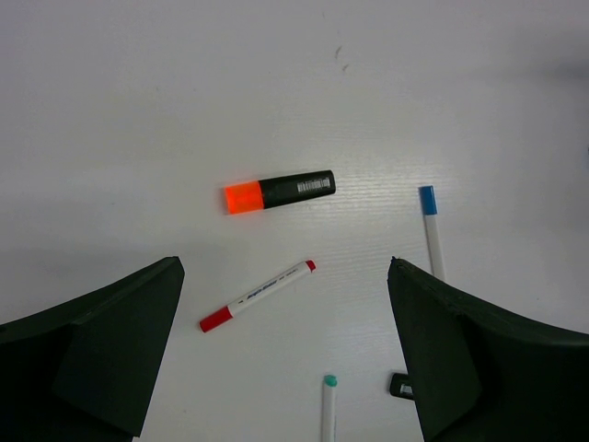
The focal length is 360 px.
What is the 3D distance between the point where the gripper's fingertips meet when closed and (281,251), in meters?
0.203

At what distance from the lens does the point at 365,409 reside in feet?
1.233

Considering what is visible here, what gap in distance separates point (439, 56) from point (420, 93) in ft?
0.151

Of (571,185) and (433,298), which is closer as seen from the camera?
(433,298)

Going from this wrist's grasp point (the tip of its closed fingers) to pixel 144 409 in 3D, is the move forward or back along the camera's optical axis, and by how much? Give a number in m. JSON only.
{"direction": "back", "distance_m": 0.033}

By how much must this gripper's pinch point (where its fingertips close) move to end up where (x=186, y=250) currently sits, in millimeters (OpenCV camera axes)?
(-97, 8, 185)

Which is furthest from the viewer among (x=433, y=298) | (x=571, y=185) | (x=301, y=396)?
(x=571, y=185)

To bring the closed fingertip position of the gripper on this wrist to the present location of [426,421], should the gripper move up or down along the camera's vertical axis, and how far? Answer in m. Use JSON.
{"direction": "down", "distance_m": 0.041}

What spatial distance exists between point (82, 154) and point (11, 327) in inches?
11.05

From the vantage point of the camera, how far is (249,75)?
0.341 meters

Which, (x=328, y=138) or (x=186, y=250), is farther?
(x=328, y=138)

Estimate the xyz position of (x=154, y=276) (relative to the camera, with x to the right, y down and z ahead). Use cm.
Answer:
(-4.9, 1.9, 12.1)

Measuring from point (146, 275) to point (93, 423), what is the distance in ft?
0.145

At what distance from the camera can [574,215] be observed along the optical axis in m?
0.419

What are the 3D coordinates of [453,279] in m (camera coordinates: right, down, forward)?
(0.169, 0.063, 0.390)

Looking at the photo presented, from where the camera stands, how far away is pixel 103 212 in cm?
31.9

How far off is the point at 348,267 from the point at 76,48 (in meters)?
0.318

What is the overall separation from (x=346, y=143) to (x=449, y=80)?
0.444ft

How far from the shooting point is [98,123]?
316 millimetres

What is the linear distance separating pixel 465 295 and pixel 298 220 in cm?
25.9

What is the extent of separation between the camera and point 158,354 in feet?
0.413

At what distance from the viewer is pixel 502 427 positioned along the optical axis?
71 mm

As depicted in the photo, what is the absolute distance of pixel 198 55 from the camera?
331mm

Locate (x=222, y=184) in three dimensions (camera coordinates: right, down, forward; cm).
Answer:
(-7.1, -3.5, 33.9)

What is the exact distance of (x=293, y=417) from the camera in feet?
1.182

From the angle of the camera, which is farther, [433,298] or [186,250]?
[186,250]

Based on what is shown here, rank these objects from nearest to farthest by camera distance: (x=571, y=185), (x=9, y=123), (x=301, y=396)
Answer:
(x=9, y=123), (x=301, y=396), (x=571, y=185)
